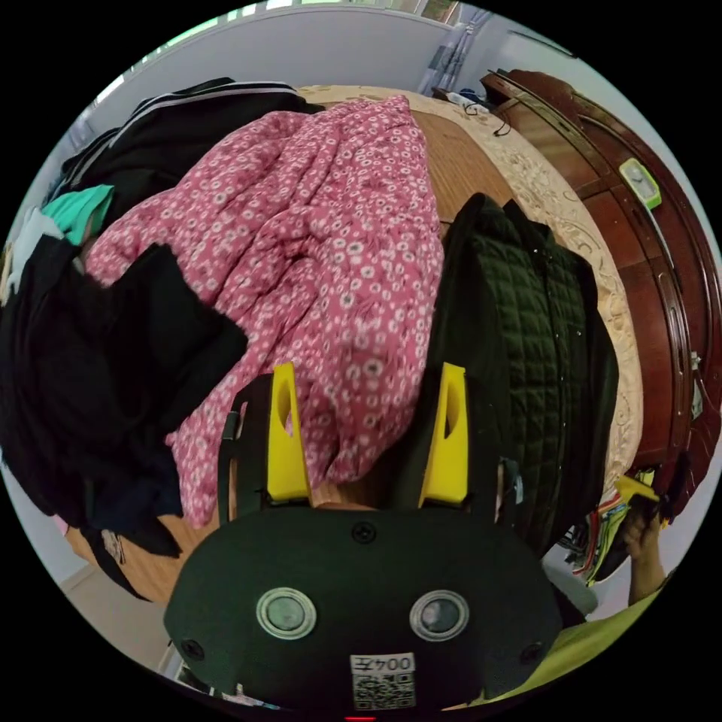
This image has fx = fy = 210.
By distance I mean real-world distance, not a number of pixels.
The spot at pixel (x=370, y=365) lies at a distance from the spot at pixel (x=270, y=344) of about 10 centimeters.
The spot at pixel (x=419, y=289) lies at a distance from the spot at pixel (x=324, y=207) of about 14 centimeters.
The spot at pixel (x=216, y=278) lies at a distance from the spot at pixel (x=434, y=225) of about 23 centimeters.
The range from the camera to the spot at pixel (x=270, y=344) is 18 centimeters.
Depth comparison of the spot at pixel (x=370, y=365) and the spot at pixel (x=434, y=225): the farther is the spot at pixel (x=434, y=225).
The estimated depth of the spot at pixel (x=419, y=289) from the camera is 17 centimeters.
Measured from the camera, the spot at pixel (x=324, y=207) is 19 centimeters away.
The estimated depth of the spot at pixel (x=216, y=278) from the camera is 15 centimeters.
